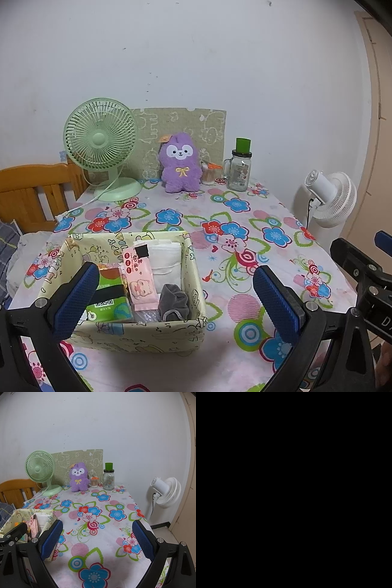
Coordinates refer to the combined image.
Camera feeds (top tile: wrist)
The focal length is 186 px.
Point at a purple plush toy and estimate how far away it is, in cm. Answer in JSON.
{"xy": [180, 164], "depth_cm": 60.8}
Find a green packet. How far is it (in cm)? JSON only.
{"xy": [110, 308], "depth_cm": 18.3}
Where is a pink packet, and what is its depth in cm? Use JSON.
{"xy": [140, 281], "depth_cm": 23.7}
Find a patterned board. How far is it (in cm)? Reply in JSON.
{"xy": [203, 127], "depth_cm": 66.2}
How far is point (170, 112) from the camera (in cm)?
62.8
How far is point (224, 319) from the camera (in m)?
0.244
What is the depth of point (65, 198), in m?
0.749
